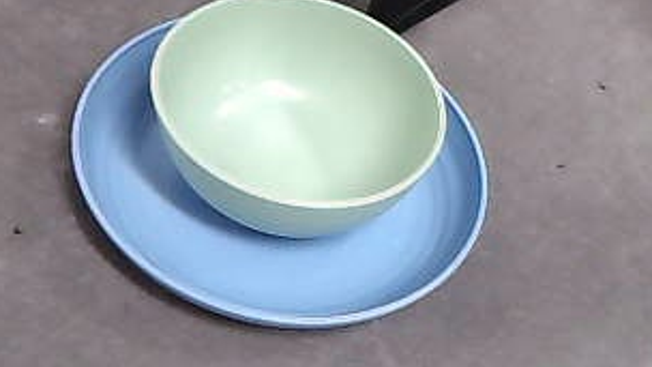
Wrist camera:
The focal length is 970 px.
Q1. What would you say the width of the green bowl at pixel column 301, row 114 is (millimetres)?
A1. 131 mm

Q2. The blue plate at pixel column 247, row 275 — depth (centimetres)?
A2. 43.8 cm

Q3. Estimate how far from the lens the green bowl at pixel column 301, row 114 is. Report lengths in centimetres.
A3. 50.3 cm

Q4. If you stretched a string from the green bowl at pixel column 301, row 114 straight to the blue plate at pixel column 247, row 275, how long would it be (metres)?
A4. 0.105 m

